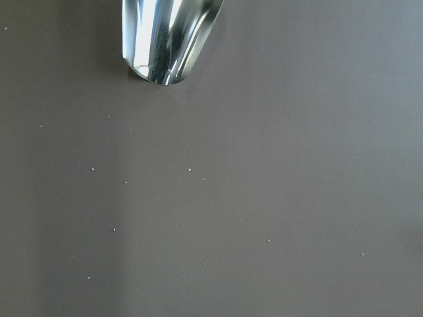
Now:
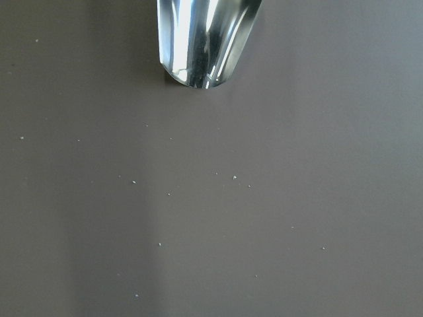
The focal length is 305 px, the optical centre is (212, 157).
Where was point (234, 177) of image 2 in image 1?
[189, 169]
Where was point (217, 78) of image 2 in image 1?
[176, 75]
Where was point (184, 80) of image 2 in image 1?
[146, 75]
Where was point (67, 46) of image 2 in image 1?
[35, 35]
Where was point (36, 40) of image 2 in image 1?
[5, 28]
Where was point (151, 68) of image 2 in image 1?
[115, 62]
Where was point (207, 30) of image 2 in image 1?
[169, 29]
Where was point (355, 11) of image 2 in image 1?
[309, 24]
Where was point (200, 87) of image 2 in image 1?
[161, 83]
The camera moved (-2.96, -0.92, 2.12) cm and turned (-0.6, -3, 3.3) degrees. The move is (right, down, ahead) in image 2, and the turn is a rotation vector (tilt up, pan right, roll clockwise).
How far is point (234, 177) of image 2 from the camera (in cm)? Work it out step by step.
Match in image 1: (189, 169)
Lens distortion: small
Corrected for the turn = (189, 169) rotated by (0.6, 3, -3.3) degrees = (206, 167)
Parallax in x = 206 - 234 = -28 px
Pixels from centre = 206 - 212 = -6 px
Depth = (focal length × move right - pixels from centre × move ahead) / parallax = (305 × (-2.96) - (-6) × 2.12) / (-28) = (-902.8 - (-12.72)) / (-28) = -890.08 / (-28) = 31.8 cm
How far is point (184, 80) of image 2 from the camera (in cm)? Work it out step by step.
Match in image 1: (146, 75)
Lens distortion: small
Corrected for the turn = (146, 75) rotated by (0.6, 3, -3.3) degrees = (158, 76)
Parallax in x = 158 - 184 = -26 px
Pixels from centre = 158 - 212 = -54 px
Depth = (focal length × move right - pixels from centre × move ahead) / parallax = (305 × (-2.96) - (-54) × 2.12) / (-26) = (-902.8 - (-114.48)) / (-26) = -788.32 / (-26) = 30.3 cm
